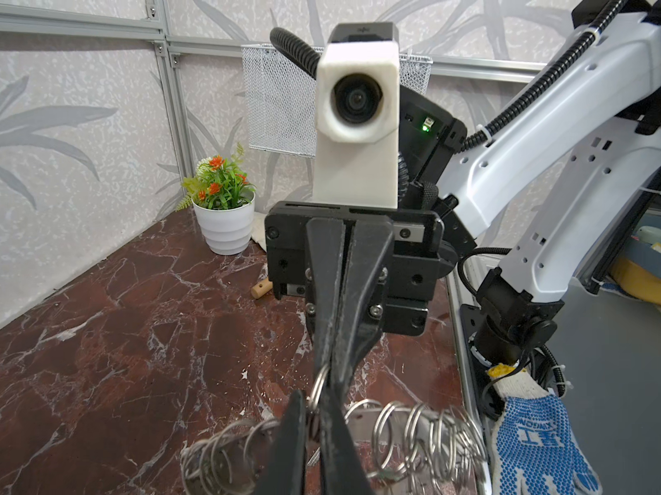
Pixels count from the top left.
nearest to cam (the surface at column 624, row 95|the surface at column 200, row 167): the surface at column 624, row 95
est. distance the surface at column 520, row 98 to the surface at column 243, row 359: 44.2 cm
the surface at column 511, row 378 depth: 41.1 cm
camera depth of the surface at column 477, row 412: 39.8 cm
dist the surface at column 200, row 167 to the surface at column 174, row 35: 30.7 cm
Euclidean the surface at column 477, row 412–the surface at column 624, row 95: 36.4 cm
